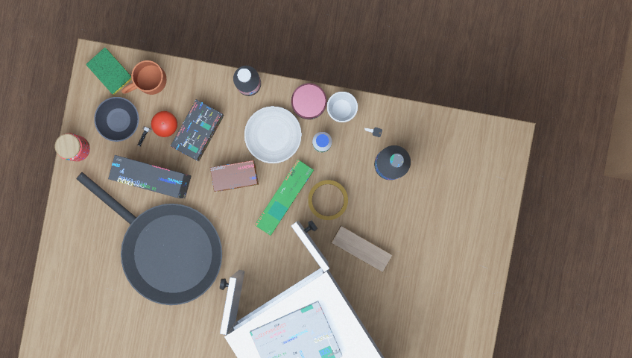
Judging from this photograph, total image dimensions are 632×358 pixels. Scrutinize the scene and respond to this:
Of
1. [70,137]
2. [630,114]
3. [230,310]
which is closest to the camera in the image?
[230,310]

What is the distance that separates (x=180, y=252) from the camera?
3572mm

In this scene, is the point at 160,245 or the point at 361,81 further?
the point at 361,81

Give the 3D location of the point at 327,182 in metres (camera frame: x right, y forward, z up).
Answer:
(0.027, 3.531, -0.008)

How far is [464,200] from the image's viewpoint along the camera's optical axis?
140.89 inches

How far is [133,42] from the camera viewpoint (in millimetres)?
4405

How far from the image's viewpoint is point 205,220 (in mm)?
3539

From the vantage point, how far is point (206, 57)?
14.449 ft

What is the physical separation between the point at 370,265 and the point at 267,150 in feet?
1.215

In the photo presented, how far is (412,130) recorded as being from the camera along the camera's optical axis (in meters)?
3.582

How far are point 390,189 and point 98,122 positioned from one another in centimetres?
71.4

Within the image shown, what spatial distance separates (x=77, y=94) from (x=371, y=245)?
79.0 centimetres

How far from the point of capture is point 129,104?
11.681ft

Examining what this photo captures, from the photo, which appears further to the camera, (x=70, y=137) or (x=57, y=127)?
(x=57, y=127)

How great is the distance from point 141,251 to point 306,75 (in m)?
1.035

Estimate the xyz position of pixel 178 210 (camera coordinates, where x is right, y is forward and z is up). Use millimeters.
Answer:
(-327, 3555, -75)

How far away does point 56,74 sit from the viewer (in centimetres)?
440.3
